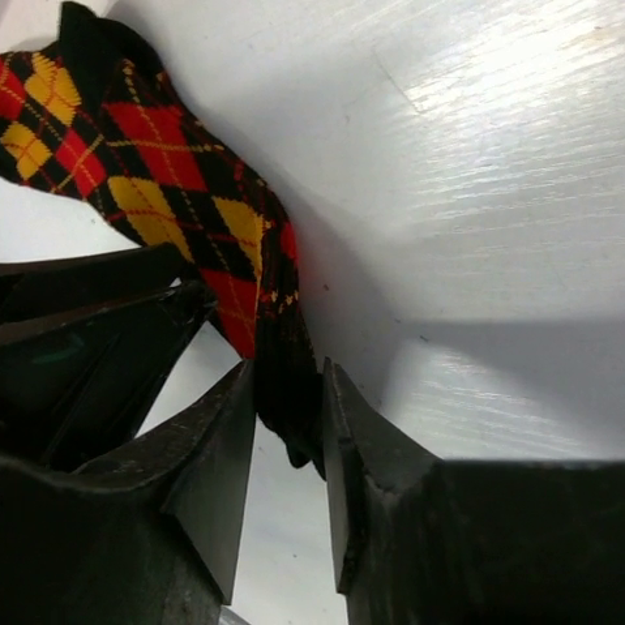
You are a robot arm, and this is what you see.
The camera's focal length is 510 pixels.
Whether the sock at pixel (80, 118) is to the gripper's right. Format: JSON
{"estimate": false}
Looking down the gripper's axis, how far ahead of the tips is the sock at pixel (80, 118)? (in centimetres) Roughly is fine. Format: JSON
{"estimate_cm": 13}
